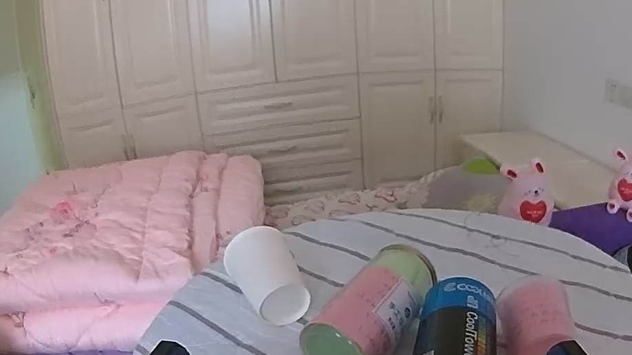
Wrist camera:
Query: Where the pink-and-green can at (368, 312) currently is, that's where the white paper cup at (268, 276) should go; what's the move in the camera's left/right, up/down and forward/back directions?
Result: right by 9.2 centimeters, then down by 1.8 centimeters, then back by 6.4 centimeters
Query: Which direction, right or left, gets the white paper cup over to the blue-black CoolTowel can at (453, 338)?
Result: right
Query: Is the white paper cup too wide to be grasped by fingers that can open only to 8.2 centimeters?
Result: nope
